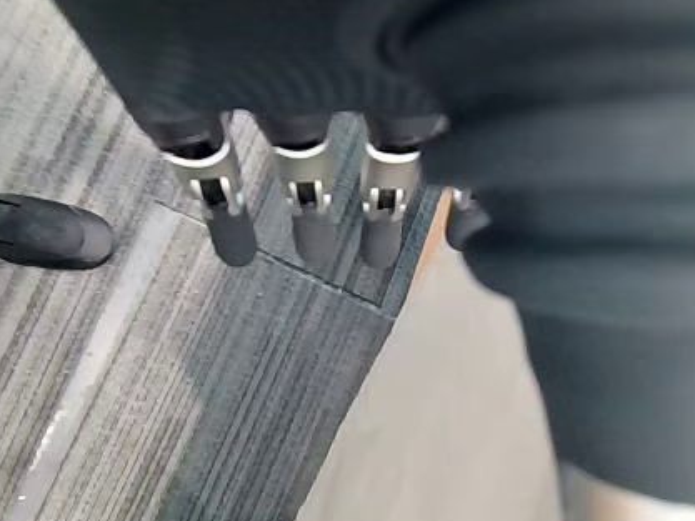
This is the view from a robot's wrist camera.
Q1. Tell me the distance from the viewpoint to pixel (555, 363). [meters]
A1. The camera is 0.063 m from pixel (555, 363).

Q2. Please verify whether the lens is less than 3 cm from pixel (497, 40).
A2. no

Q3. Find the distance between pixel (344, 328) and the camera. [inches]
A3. Depth: 23.5 in.

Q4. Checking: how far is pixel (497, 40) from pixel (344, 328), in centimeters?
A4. The distance is about 55.3 cm.

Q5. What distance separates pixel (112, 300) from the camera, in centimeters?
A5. Around 51.4 cm.

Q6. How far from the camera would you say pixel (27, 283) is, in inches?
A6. Depth: 19.3 in.

